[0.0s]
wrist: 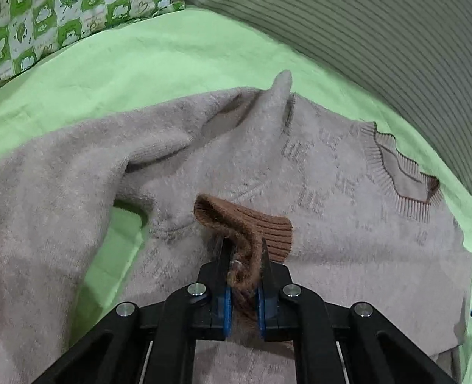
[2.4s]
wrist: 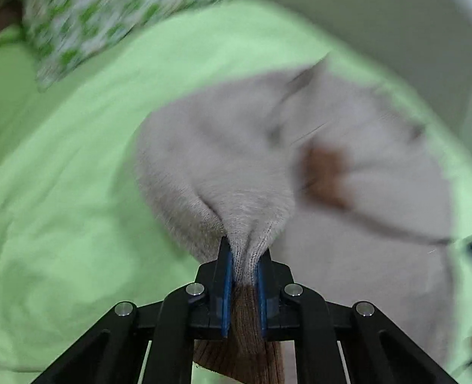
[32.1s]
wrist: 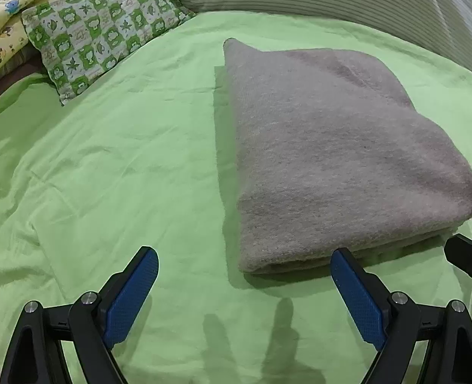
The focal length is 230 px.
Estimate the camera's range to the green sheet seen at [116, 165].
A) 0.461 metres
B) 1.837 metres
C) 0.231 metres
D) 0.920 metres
C) 0.231 metres
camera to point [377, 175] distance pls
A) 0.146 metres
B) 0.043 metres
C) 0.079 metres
A) 0.146 metres
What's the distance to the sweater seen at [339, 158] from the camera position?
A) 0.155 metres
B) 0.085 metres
A) 0.155 metres
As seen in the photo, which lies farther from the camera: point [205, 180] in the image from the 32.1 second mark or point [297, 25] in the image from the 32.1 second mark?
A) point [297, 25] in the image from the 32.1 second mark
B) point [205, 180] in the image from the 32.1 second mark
A) point [297, 25] in the image from the 32.1 second mark
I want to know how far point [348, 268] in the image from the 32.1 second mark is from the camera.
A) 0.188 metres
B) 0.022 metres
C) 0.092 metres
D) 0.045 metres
C) 0.092 metres
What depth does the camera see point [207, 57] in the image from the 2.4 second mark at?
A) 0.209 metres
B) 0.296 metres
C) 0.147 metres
B) 0.296 metres
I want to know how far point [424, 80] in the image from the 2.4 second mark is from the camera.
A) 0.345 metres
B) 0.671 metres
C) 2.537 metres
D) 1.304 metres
A) 0.345 metres
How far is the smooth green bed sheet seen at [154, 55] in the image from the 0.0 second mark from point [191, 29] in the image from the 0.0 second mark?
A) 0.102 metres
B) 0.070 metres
B) 0.070 metres
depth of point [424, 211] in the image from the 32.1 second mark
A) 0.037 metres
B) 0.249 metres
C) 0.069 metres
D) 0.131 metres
D) 0.131 metres
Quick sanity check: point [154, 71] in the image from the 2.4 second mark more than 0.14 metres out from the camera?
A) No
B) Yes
B) Yes
